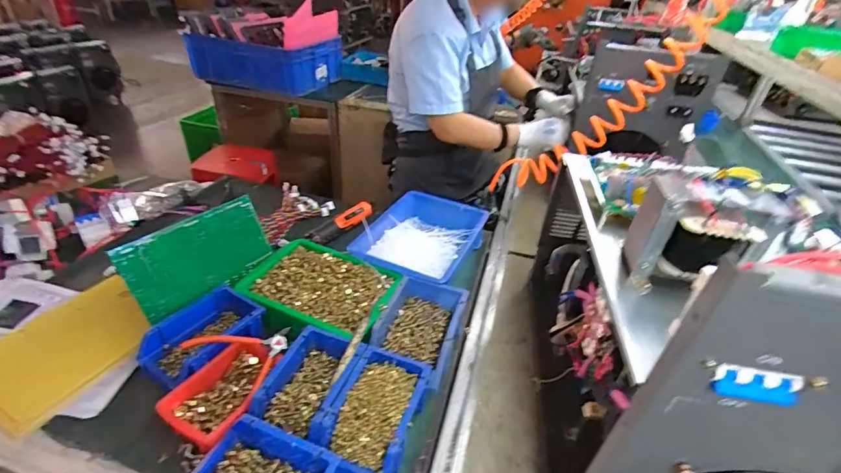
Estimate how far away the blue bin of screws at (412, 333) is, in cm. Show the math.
Edge pixels: (466, 290), (429, 388)
True span ≈ 17.2 cm
Span in the image = √((466 - 429)² + (388 - 290)²) = 105 px
Focal length ≈ 410 px
Distance from the camera = focal length × true span / span in the image = 410 × 17.2 / 105 = 67.2 cm
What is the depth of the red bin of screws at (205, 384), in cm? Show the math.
Edge pixels: (257, 338), (192, 444)
True span ≈ 17.1 cm
Span in the image = √((257 - 192)² + (444 - 338)²) = 124 px
Distance from the camera = focal length × true span / span in the image = 410 × 17.1 / 124 = 56.5 cm
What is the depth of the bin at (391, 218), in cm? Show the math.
Edge pixels: (346, 249), (487, 213)
True span ≈ 31.1 cm
Span in the image = √((487 - 346)² + (249 - 213)²) = 146 px
Distance from the camera = focal length × true span / span in the image = 410 × 31.1 / 146 = 87.3 cm
